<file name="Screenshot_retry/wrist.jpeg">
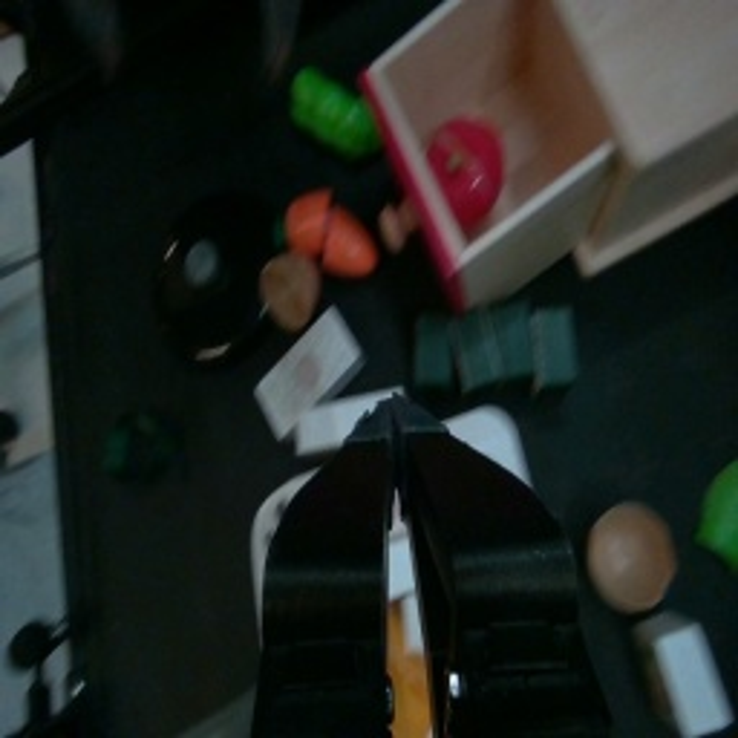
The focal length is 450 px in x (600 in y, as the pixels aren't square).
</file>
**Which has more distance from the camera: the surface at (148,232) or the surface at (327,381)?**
The surface at (148,232).

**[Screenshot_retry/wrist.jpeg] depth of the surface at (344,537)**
7.7cm.

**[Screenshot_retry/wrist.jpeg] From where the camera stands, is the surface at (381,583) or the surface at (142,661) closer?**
The surface at (381,583).

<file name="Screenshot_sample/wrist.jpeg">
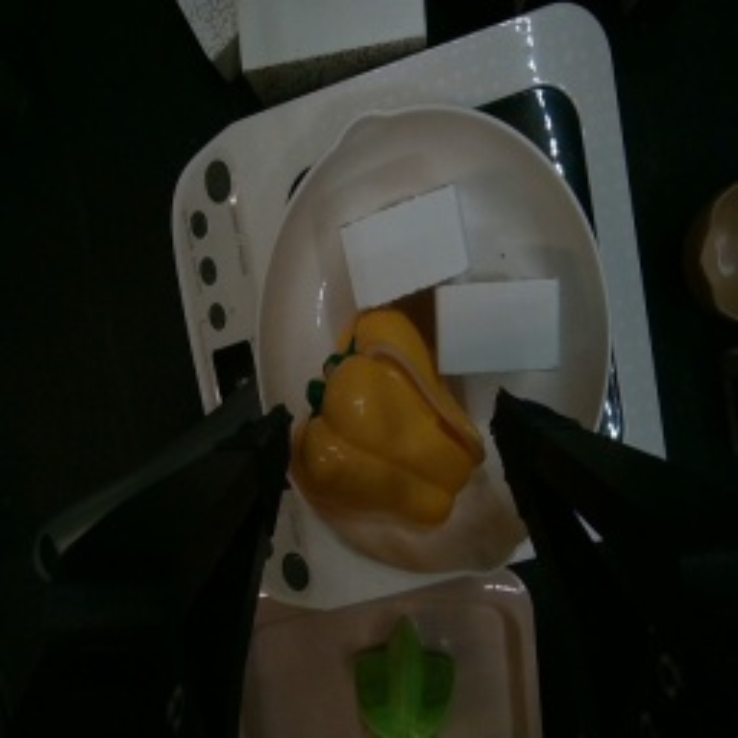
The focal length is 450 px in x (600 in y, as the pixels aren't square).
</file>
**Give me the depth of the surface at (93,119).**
21.3cm.

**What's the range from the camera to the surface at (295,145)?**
17.7cm.

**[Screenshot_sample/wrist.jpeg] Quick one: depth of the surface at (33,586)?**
23.1cm.

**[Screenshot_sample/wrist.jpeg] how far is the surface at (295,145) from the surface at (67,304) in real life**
13.3cm.

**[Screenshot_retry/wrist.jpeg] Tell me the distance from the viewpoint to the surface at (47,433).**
39.0cm.

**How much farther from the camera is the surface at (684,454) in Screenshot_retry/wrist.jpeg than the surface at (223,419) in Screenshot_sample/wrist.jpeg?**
9.3cm.

